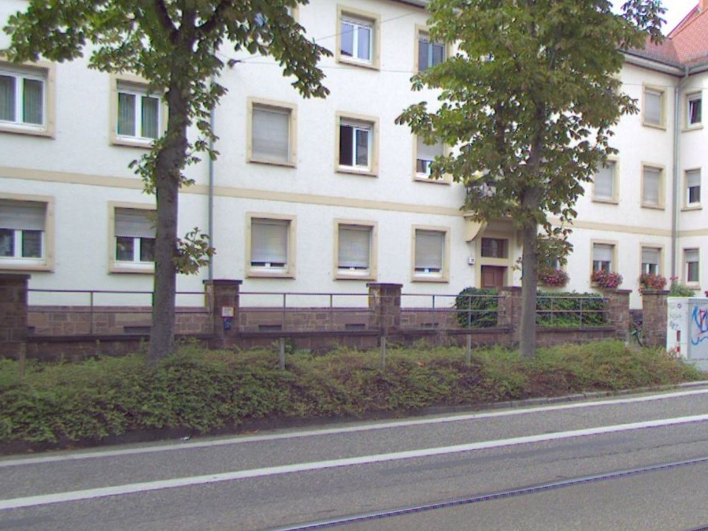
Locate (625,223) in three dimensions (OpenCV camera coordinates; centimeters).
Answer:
(1034, -153, 2925)

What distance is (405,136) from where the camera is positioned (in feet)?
78.5

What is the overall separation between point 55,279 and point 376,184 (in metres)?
9.42

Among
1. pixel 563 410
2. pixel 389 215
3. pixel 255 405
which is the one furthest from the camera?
pixel 389 215

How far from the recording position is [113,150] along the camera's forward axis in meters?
19.3

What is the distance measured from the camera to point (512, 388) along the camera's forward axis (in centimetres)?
1140

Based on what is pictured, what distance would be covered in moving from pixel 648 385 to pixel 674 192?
2003 centimetres

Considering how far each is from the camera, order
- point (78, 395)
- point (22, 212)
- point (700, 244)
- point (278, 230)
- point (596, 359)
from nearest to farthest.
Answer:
point (78, 395), point (596, 359), point (22, 212), point (278, 230), point (700, 244)

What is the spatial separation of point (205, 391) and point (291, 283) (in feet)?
41.8

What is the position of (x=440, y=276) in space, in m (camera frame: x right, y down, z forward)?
(2.75, 0.34, 24.48)

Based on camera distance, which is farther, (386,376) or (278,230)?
(278,230)

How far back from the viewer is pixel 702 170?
97.3 ft

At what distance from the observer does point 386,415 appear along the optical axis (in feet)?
32.1

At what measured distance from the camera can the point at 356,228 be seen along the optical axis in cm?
2309

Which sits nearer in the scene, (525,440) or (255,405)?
(525,440)

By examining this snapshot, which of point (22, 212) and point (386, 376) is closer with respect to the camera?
point (386, 376)

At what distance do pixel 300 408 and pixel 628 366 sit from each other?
6.62 metres

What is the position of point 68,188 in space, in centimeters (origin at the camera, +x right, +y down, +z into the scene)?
(-676, -174, 1874)

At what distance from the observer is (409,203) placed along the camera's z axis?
2390cm

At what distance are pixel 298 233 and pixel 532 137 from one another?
10131mm

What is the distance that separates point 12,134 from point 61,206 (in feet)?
6.05

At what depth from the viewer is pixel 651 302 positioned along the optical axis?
68.1 feet

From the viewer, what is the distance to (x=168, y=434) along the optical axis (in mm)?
8587
